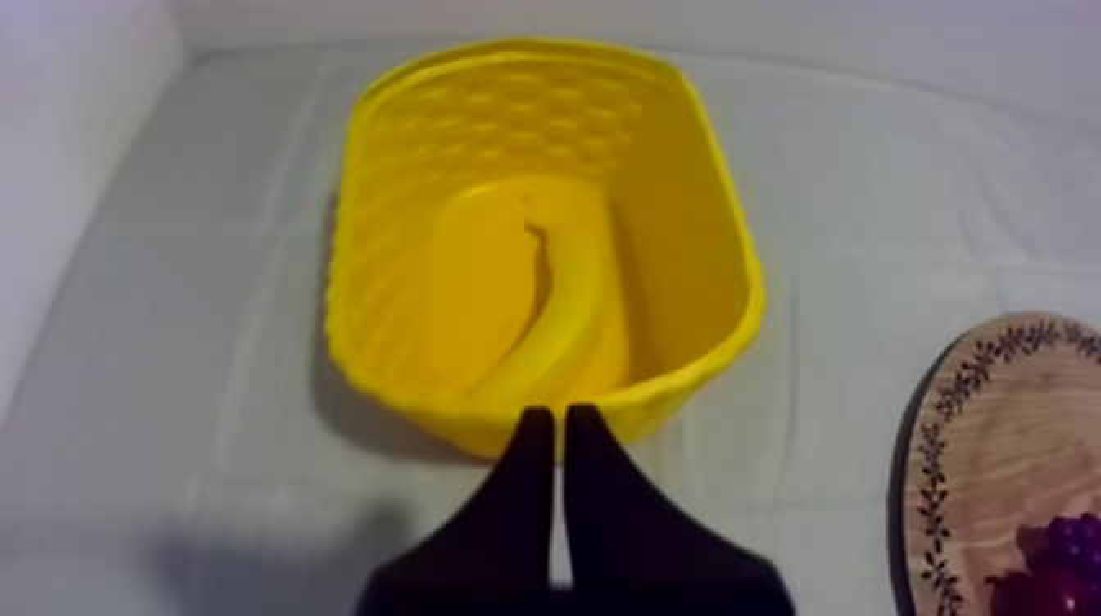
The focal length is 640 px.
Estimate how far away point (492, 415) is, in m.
0.235
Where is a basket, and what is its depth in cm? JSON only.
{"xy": [544, 267], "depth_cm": 40.4}
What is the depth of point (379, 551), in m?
0.314
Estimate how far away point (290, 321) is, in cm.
39.0
